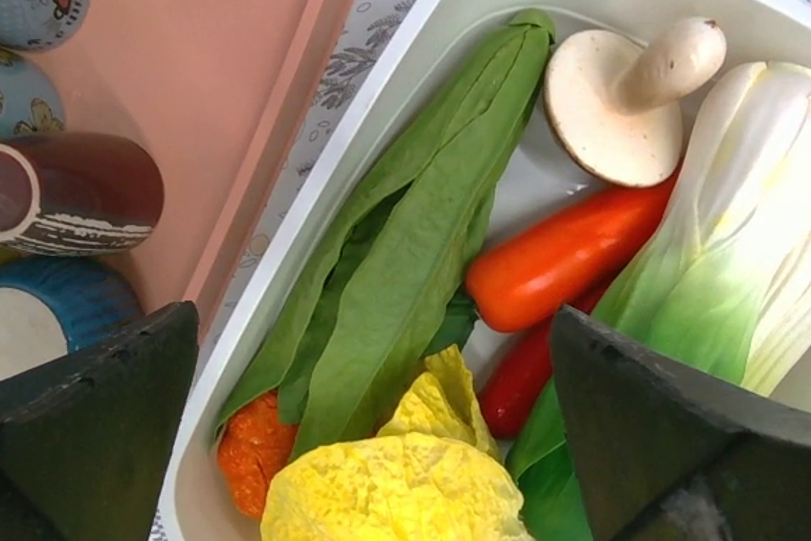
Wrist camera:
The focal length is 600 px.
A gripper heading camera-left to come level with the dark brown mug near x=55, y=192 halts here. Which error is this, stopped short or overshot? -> stopped short
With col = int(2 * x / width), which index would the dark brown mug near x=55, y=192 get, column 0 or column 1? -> column 0
